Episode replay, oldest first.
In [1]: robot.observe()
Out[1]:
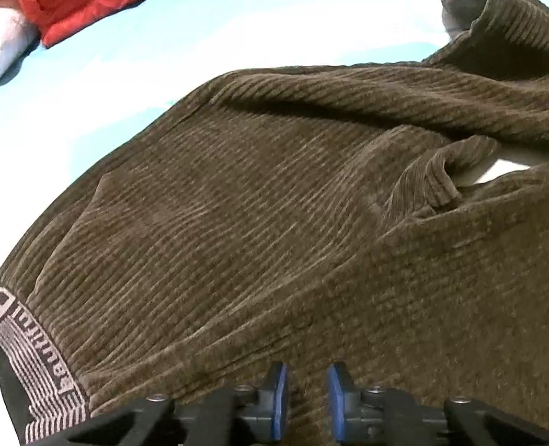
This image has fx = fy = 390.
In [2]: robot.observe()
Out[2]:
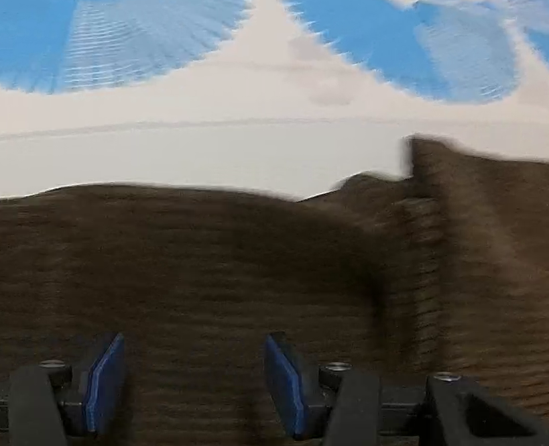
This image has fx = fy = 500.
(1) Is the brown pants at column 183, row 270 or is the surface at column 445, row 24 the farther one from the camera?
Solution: surface at column 445, row 24
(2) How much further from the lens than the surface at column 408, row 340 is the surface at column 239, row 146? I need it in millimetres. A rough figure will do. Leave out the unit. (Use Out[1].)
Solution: 112
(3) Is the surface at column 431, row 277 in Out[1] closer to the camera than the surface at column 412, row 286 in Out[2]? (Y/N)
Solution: Y
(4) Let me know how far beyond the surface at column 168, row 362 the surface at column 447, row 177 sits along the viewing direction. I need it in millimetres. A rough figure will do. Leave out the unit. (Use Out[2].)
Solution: 43
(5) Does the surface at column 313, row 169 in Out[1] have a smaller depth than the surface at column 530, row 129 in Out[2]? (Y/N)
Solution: Y
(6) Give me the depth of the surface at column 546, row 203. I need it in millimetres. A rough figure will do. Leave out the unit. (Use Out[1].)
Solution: 198
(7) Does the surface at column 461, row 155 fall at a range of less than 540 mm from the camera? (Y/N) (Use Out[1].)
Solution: Y
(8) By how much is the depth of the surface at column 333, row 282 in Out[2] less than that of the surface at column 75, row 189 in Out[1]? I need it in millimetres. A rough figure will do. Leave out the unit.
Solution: 41
